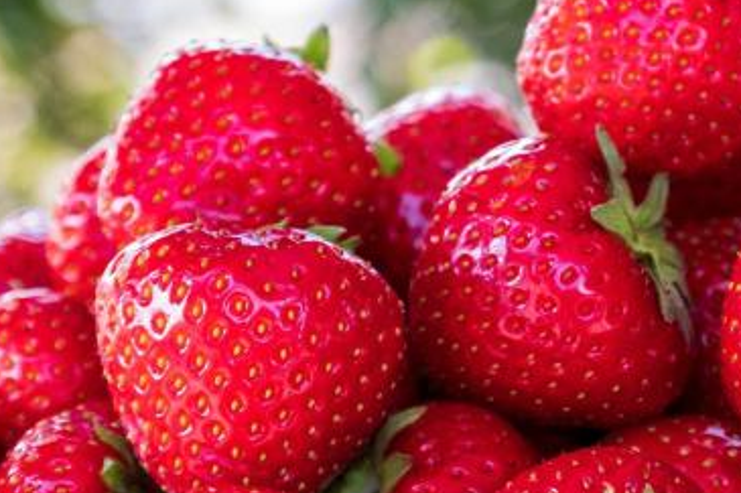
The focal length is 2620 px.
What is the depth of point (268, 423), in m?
0.301
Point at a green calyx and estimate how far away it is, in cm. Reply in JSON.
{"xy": [644, 234], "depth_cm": 32.5}
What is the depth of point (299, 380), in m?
0.301
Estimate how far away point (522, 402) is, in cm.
32.8
